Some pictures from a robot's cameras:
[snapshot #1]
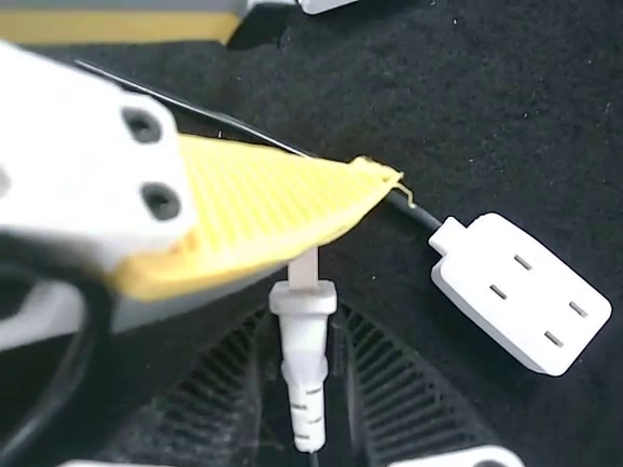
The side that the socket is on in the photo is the right.
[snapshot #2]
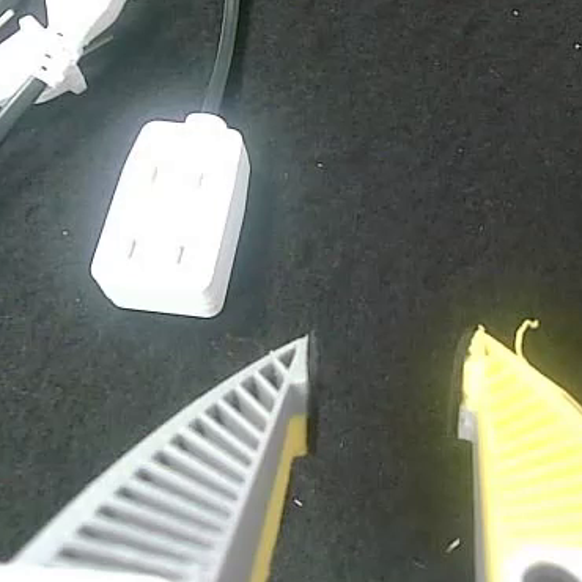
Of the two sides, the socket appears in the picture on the left.
